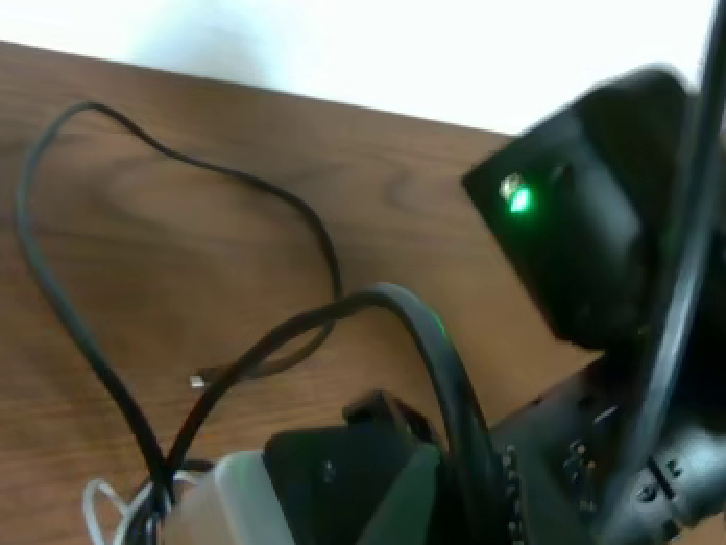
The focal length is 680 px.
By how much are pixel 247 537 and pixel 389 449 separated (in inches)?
1.67

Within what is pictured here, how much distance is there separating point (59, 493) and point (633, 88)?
13.65 inches

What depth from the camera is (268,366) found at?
0.471m

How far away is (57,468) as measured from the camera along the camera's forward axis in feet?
1.258

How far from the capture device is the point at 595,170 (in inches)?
6.89

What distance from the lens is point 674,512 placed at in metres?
0.180

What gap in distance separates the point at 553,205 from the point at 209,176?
369mm

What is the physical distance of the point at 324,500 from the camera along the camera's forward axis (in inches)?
5.76

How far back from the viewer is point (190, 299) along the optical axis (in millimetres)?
462

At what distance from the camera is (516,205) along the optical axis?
0.606ft

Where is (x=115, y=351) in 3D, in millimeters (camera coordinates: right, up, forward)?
(-140, -45, 423)

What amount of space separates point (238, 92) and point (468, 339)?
0.277 meters

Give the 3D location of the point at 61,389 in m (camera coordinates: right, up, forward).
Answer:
(-0.160, -0.063, 0.400)

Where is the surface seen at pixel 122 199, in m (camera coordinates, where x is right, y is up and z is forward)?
(-0.152, 0.048, 0.465)

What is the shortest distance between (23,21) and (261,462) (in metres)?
0.411

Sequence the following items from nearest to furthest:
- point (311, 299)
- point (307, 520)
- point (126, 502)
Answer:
point (307, 520), point (126, 502), point (311, 299)

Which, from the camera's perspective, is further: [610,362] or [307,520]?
[610,362]

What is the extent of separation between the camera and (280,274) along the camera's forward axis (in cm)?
50.7

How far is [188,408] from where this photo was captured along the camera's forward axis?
43.3 centimetres

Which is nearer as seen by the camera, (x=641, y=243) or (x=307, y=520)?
(x=307, y=520)

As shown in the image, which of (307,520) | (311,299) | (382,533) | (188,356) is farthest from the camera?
(311,299)

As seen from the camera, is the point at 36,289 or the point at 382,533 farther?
the point at 36,289

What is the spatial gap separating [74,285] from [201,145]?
0.467ft
